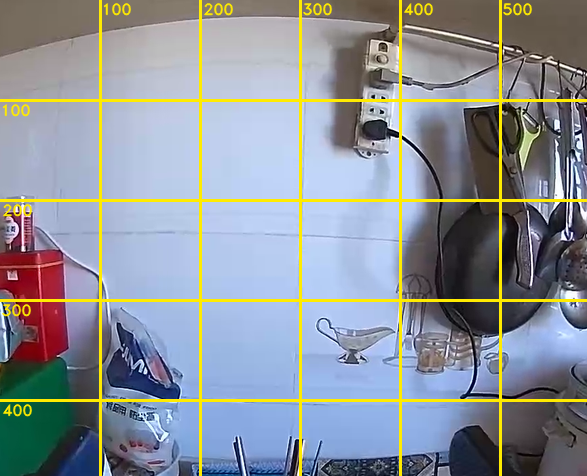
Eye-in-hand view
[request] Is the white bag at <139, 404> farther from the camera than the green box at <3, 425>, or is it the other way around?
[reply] white bag
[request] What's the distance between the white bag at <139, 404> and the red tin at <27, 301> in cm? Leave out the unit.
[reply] 26.0
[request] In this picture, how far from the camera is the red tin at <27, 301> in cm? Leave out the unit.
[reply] 58.4
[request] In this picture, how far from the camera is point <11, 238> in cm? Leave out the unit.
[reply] 59.8
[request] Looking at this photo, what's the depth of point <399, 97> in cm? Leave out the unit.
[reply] 66.1
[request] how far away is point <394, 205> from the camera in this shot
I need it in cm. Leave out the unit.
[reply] 67.2
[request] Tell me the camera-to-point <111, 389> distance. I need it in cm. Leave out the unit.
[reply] 57.8
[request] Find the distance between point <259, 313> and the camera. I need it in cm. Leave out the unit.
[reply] 67.9
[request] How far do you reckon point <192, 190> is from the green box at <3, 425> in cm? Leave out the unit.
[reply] 46.6
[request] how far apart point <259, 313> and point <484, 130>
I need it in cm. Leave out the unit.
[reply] 47.5
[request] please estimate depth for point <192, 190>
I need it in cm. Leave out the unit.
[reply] 66.8
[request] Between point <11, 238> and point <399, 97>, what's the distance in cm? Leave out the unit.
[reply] 69.5
